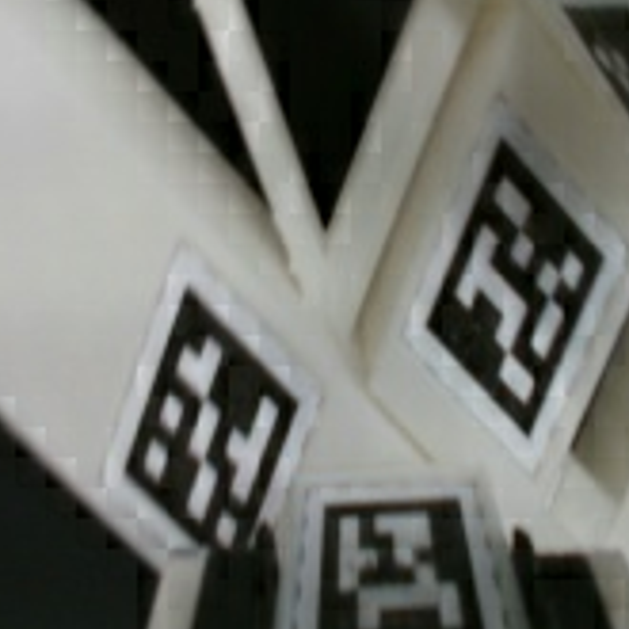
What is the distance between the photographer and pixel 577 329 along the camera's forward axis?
0.301 feet

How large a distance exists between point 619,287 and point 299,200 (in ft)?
0.17

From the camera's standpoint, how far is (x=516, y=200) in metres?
0.09

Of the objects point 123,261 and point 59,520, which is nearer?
point 123,261

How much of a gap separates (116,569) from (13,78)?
0.467ft

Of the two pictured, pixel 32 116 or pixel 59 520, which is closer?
pixel 32 116

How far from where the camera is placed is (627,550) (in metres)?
0.18

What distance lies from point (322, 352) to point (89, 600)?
0.494 feet

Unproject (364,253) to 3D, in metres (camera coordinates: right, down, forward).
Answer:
(0.008, -0.006, 0.099)

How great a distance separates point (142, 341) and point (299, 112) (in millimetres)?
90

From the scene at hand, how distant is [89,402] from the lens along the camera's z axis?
95 mm

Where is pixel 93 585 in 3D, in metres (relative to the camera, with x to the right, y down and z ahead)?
(-0.074, 0.051, 0.211)

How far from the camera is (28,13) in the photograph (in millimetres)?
88

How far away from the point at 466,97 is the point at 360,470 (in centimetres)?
3.7

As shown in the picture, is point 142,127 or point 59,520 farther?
point 59,520

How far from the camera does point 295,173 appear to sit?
0.10m

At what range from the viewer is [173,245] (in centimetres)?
9.1

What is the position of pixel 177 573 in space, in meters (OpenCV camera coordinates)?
(-0.017, 0.018, 0.076)

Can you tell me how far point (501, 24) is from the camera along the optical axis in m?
0.09

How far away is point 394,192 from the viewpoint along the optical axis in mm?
97

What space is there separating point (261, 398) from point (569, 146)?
0.05 m
